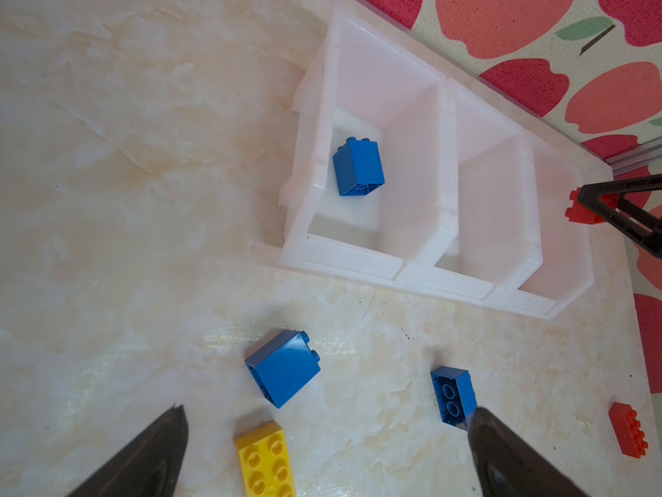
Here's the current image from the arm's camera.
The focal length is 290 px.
**From which side should air be blown at the blue brick seen at (453, 382) to move it toward the photo's middle, left or right?**
right

**Taking image rows numbered from the top, is the row of the yellow lego seen at (262, 447) minus the row of the blue lego seen at (282, 364) negative or positive?**
positive

**In a selfie-style mirrored version of this photo, is the blue brick seen at (453, 382) on the left side?**
yes

